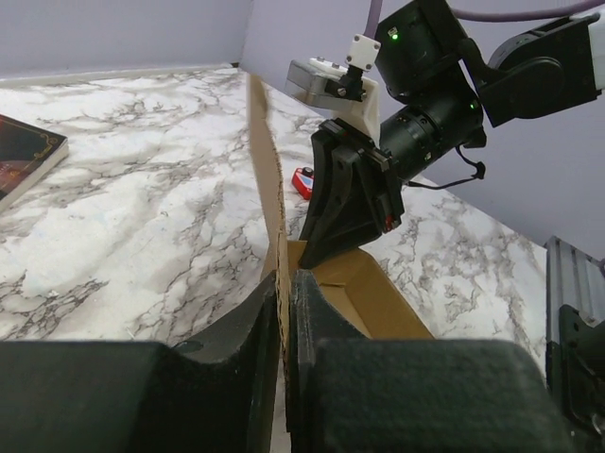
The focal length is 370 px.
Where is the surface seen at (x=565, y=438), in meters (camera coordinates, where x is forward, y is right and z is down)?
(0.029, 0.021, 0.017)

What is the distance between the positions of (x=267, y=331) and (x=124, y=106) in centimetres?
52.4

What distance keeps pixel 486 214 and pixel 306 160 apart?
0.344 meters

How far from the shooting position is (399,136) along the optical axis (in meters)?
0.304

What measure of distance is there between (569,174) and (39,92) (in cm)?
80.3

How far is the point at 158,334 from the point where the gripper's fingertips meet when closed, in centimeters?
18.0

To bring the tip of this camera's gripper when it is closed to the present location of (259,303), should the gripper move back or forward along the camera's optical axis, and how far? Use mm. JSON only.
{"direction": "back", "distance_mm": 43}

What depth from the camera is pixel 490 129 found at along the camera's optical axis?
0.647 m

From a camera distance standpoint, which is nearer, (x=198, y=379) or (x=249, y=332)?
(x=198, y=379)

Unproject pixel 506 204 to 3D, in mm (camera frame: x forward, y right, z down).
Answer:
(684, 372, -51)

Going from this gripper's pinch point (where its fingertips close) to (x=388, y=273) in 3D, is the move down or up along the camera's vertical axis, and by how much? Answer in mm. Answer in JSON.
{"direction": "down", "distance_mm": 31}

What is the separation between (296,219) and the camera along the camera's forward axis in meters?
0.453

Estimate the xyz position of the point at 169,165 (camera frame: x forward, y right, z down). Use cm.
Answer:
(44.8, -16.5, -8.0)

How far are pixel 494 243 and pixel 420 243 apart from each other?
16.6 centimetres

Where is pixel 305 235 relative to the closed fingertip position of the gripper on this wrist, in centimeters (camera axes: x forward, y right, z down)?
(19.2, 0.7, -1.5)

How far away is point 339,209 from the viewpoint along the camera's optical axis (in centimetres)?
30.7

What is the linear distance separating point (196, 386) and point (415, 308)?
0.387 meters

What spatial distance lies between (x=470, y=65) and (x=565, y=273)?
0.462 metres

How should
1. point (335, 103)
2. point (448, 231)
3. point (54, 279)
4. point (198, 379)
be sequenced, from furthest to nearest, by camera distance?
point (448, 231)
point (54, 279)
point (335, 103)
point (198, 379)

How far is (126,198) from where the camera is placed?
1.244 feet

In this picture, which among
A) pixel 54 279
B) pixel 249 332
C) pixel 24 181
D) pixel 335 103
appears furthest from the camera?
pixel 24 181

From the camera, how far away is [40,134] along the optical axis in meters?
0.378

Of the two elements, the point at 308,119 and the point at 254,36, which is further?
the point at 254,36

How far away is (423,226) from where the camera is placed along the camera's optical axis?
1.802 feet

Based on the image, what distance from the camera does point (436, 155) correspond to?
1.041 ft

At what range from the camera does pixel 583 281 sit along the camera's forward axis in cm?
58.7
